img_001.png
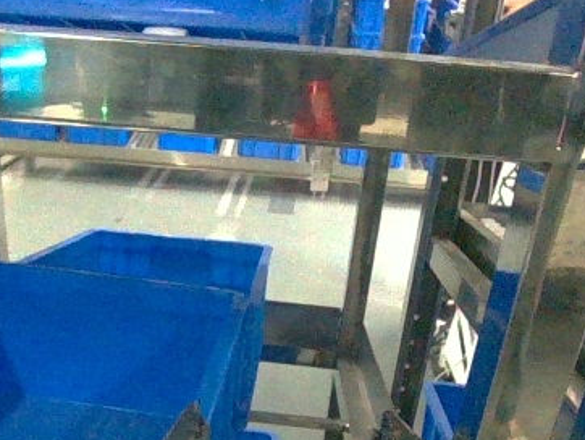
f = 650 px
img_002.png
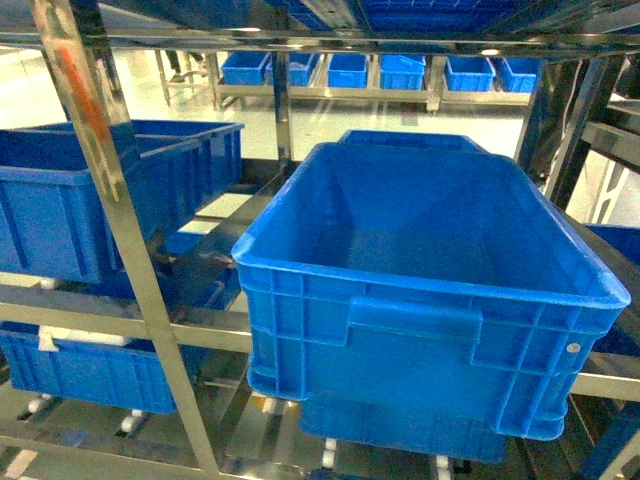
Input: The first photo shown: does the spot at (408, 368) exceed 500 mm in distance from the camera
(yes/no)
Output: yes
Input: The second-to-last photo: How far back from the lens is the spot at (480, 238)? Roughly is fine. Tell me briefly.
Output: Depth: 935 mm.
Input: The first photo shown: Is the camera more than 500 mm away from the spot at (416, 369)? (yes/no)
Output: yes
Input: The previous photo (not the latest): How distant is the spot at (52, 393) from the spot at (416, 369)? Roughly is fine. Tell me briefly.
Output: Approximately 622 mm.
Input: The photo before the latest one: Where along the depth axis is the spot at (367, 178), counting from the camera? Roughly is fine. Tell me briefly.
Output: Looks like 1044 mm.
